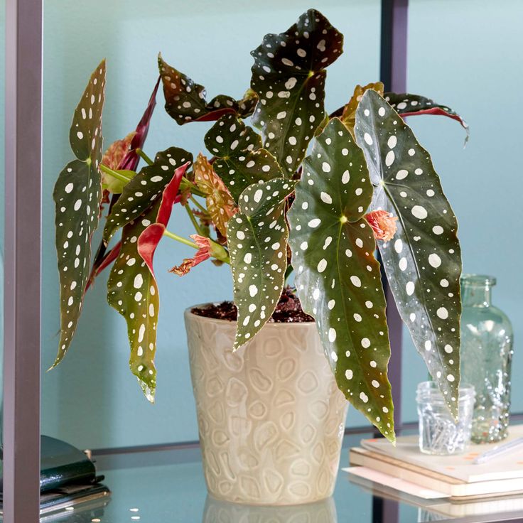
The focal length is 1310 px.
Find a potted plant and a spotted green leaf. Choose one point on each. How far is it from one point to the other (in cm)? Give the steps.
Potted plant: at (270, 244), depth ≈ 98.4 cm
Spotted green leaf: at (417, 239), depth ≈ 100.3 cm
Difference in the image plane ≈ 11.3 cm
Depth difference = 100.3 − 98.4 = 1.9 cm
Straight-line distance = √(difference in the image plane² + depth difference²) = √(11.3² + 1.9²) = 11.5 cm
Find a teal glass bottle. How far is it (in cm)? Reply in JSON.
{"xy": [485, 358], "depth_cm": 127.3}
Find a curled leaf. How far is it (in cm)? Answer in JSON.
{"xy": [293, 84], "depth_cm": 109.7}
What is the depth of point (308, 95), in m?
1.097
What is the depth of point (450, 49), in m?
1.500
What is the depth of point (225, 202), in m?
1.054
